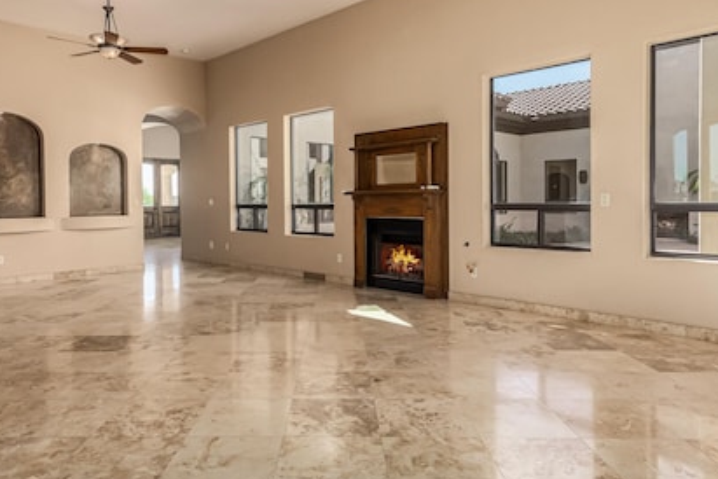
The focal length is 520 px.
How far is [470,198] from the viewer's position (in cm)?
638

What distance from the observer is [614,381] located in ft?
12.7

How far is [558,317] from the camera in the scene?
18.9ft

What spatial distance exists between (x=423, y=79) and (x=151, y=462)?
551cm

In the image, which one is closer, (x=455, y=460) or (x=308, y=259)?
(x=455, y=460)

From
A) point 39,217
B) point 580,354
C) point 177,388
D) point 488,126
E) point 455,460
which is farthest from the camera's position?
point 39,217

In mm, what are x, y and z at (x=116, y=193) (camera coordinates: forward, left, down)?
(9093, 4403, -847)

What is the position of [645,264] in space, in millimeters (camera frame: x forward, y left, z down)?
(5181, -2692, 215)

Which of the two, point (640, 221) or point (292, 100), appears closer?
point (640, 221)

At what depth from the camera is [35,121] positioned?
789 cm

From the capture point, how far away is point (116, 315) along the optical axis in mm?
5743

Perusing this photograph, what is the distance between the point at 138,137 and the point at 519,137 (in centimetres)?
673

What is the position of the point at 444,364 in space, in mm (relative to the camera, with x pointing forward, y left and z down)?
(4212, -649, 951)

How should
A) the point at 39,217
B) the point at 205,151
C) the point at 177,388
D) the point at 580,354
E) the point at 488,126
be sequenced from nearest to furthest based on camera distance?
the point at 177,388 < the point at 580,354 < the point at 488,126 < the point at 39,217 < the point at 205,151

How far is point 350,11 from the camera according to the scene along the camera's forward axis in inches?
294

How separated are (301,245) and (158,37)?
14.3 ft

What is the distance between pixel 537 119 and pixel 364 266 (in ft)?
10.2

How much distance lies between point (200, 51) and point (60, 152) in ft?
10.2

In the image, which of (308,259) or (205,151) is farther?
(205,151)

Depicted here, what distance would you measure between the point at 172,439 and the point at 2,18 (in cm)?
765

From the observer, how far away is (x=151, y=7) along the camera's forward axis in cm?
709

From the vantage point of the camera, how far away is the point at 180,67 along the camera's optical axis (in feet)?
32.0

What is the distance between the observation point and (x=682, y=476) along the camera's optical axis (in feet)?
8.63
